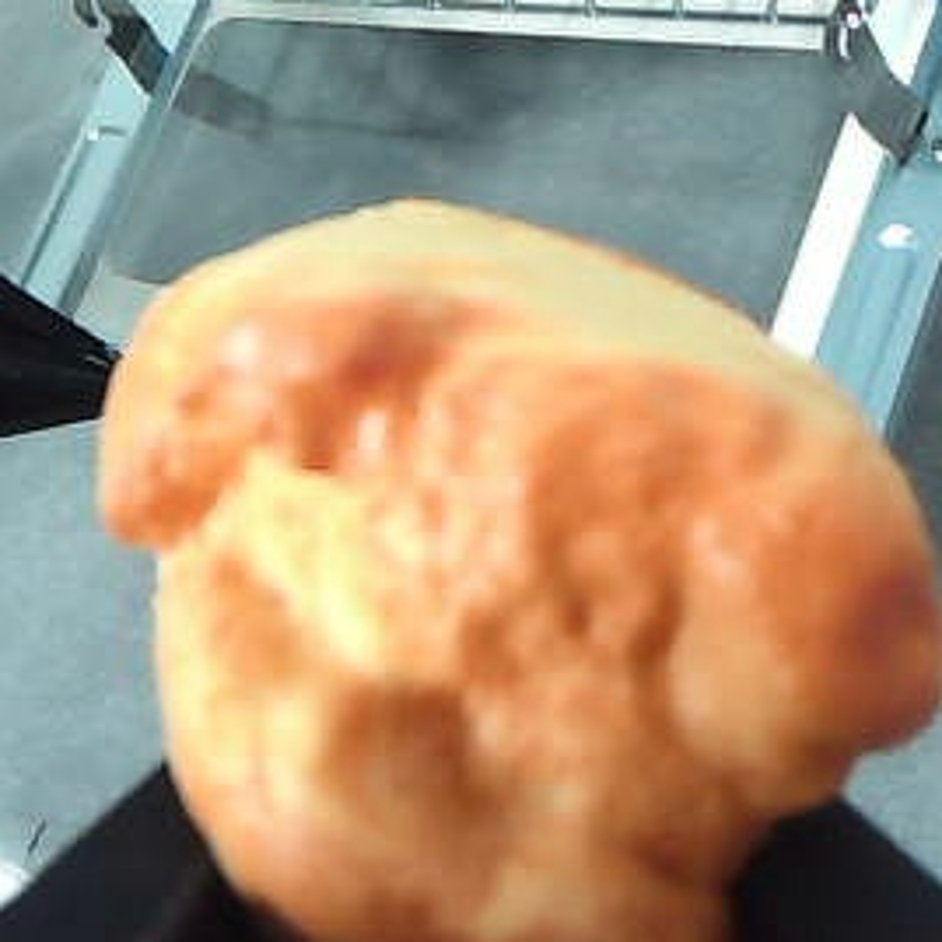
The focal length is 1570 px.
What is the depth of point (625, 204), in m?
0.427
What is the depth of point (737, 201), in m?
0.408
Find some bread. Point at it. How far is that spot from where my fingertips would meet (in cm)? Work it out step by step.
Where the fingertips would meet: at (481, 710), depth ≈ 12.3 cm
Bread: at (513, 635), depth ≈ 7.9 cm
Forward = object depth − fingertip depth = 7.9 − 12.3 = -4.4 cm
Right of the fingertips ≈ 0.1 cm
Down from the fingertips ≈ -1.4 cm
Straight-line distance = √(forward² + right² + down²) = √((-4.4)² + 0.1² + (-1.4)²) = 4.6 cm
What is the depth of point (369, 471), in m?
0.082
